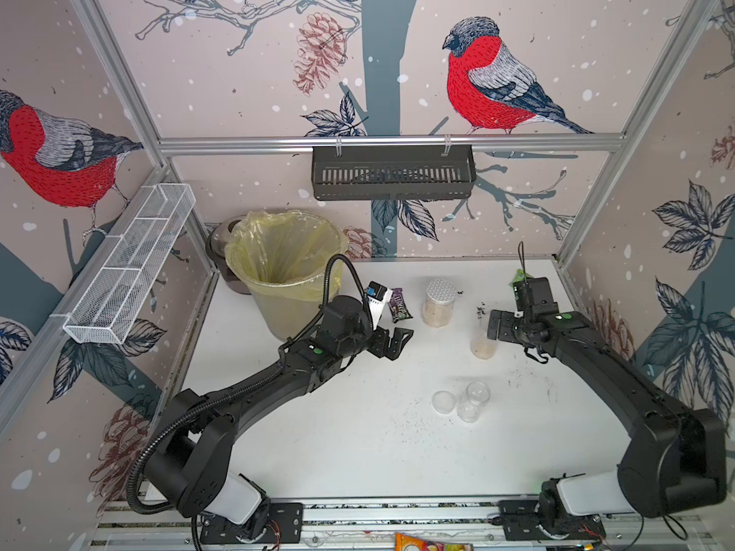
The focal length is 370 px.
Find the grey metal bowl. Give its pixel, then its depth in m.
(216, 243), 1.053 m
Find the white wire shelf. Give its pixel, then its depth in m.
(158, 212), 0.921 m
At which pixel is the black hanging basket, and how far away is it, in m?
(353, 175), 1.084 m
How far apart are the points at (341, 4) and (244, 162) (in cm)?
45.0
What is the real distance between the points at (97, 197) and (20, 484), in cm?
54.2
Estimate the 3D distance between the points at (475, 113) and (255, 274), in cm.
69.9
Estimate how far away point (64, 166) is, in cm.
70.2
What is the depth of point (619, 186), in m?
1.015
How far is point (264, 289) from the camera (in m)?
0.819
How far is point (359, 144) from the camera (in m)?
0.950
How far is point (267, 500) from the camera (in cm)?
67.5
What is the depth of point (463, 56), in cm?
83.2
